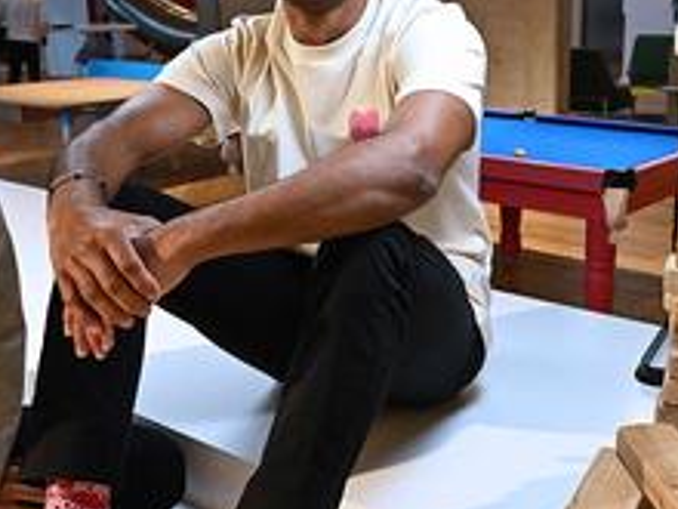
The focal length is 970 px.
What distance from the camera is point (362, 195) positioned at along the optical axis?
4.76 ft

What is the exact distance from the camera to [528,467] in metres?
1.65

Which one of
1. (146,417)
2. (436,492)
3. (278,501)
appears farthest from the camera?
(146,417)

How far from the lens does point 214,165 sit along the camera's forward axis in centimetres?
698

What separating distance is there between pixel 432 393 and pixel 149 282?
614mm

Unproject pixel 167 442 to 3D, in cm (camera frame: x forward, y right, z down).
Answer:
(184, -30, 34)

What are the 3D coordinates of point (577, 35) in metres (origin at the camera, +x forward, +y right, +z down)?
(10.69, 2.75, -2.50)

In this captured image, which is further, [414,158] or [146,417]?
[146,417]

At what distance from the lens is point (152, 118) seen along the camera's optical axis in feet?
6.43

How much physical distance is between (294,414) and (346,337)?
129 millimetres

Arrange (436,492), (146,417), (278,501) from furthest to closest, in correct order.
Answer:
(146,417), (436,492), (278,501)

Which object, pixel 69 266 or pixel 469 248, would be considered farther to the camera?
pixel 469 248

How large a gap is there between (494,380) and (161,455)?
2.20 feet

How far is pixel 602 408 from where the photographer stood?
185 cm

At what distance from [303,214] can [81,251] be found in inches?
12.9

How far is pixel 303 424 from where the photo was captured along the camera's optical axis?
1.36m

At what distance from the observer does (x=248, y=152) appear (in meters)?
1.98

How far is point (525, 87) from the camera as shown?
253 inches

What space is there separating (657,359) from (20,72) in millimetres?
10191

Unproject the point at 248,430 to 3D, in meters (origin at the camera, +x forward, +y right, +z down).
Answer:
(1.87, -0.16, 0.33)

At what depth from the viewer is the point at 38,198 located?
3868 millimetres

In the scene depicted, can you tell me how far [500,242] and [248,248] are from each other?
124 inches
